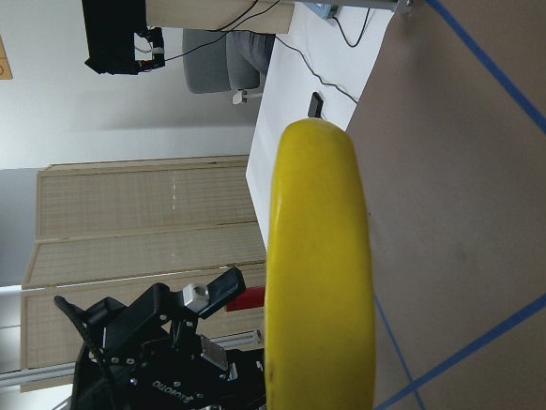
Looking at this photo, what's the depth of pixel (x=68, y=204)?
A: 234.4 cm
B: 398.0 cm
A
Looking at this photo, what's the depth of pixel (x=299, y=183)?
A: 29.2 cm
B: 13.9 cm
B
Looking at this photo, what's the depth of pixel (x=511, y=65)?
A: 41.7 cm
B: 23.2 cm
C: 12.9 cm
A
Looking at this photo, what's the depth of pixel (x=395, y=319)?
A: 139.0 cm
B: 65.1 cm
B
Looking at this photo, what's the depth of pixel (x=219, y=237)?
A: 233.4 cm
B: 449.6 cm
A
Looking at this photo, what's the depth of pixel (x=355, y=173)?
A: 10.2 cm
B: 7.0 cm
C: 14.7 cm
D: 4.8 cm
C
